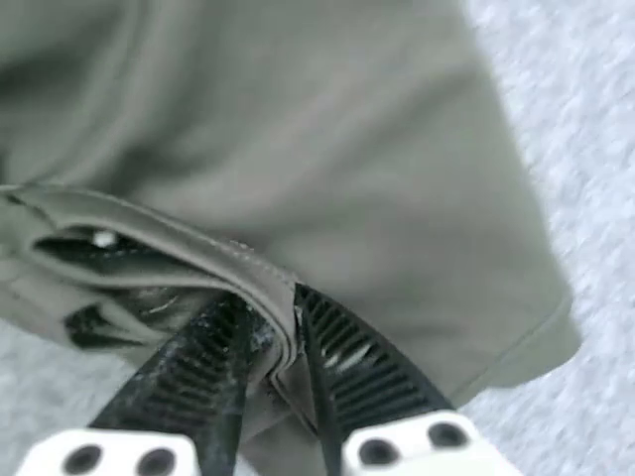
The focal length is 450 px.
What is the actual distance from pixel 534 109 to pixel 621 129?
39mm

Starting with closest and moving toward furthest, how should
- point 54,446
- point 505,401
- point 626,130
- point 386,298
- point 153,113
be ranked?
point 54,446, point 153,113, point 386,298, point 626,130, point 505,401

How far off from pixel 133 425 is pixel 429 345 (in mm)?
95

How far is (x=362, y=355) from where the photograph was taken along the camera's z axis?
9.9 cm

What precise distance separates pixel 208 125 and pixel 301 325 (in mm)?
58

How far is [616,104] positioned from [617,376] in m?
0.126

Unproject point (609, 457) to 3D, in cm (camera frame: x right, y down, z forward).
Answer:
(15.1, 11.4, 22.6)

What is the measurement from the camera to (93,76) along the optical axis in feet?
0.364

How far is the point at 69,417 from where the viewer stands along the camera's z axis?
14.7cm

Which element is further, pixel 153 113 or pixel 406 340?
pixel 406 340

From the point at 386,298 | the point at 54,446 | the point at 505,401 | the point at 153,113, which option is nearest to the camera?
the point at 54,446

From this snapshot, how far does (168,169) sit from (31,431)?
0.329 ft

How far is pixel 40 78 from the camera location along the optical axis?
10.9cm

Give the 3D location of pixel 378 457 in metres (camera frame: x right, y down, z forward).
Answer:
(0.011, 0.038, 0.077)

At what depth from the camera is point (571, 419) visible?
208 mm

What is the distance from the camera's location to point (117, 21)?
106mm

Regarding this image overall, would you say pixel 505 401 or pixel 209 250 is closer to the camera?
pixel 209 250

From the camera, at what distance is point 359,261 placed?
13.3 cm

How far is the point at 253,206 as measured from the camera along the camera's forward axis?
0.404 feet

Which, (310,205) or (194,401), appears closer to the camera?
(194,401)

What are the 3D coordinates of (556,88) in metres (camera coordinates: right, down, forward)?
(0.081, -0.048, 0.151)

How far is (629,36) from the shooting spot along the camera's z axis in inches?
5.96

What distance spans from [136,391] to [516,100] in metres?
0.140
